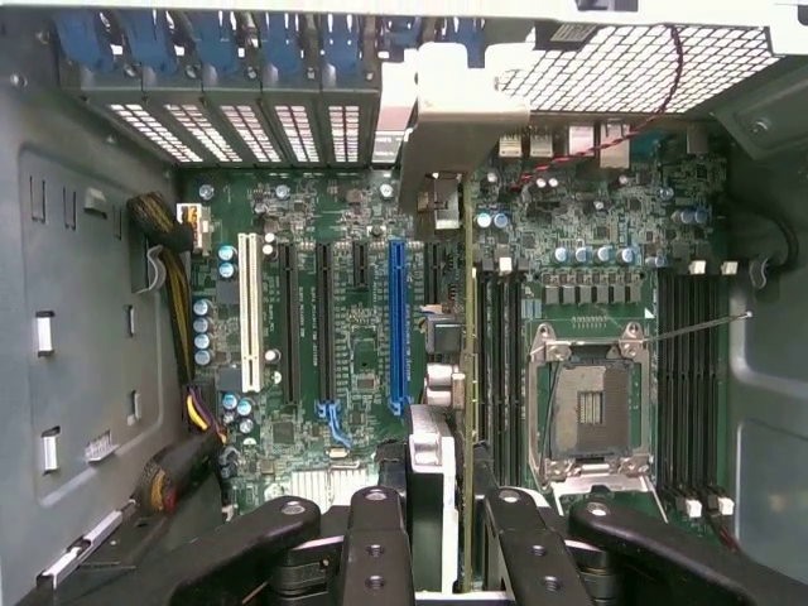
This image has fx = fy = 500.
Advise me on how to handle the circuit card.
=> Hold it by its edges.
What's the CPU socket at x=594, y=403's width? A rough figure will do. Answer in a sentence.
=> It measures about 77 millimeters.
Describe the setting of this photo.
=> This is the inside of an open grey metal computer case with a green motherboard mounted in it.
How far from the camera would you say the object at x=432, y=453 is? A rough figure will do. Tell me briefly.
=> 129 millimeters from the camera.
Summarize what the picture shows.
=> A black robotic gripper reaches into an open computer case and holds a circuit card upright above a green motherboard with slots and an empty processor socket.
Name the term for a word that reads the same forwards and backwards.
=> A palindrome.
